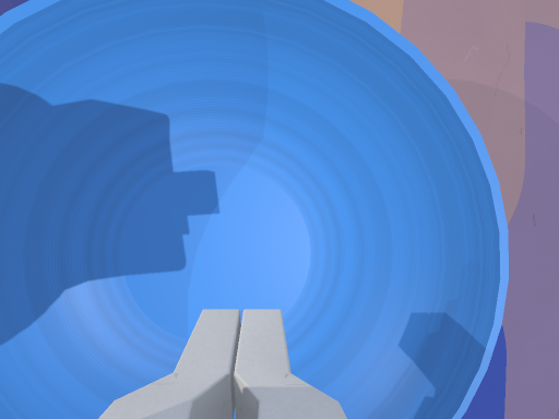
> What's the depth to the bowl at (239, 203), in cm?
Approximately 16 centimetres.
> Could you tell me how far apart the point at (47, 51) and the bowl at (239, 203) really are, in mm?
Best guess: 80 millimetres.
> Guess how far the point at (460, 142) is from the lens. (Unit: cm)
Maybe 13 centimetres.
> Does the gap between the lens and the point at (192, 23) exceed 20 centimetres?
no
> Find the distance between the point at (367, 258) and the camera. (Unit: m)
Depth: 0.17 metres.
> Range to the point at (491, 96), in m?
0.17 metres.
